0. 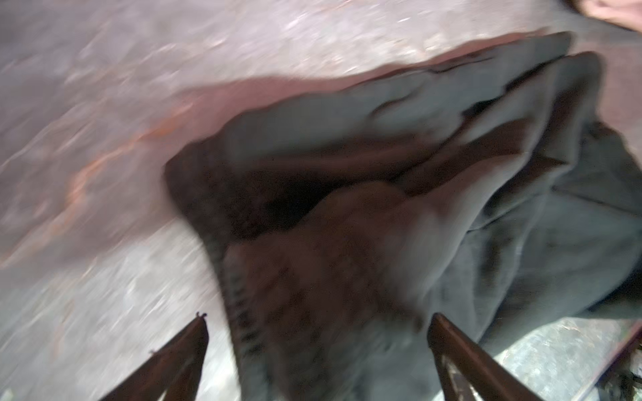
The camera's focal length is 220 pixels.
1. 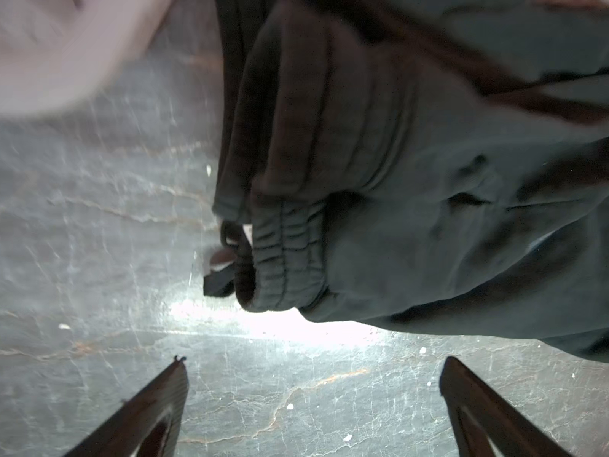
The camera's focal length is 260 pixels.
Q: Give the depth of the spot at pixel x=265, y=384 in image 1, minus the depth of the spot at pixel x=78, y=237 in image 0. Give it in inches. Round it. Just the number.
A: 4
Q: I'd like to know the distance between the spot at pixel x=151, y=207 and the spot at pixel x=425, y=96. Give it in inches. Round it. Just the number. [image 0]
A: 9
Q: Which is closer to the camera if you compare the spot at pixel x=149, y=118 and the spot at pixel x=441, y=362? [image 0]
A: spot at pixel x=441, y=362
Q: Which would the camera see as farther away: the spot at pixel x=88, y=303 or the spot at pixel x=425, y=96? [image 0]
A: spot at pixel x=425, y=96
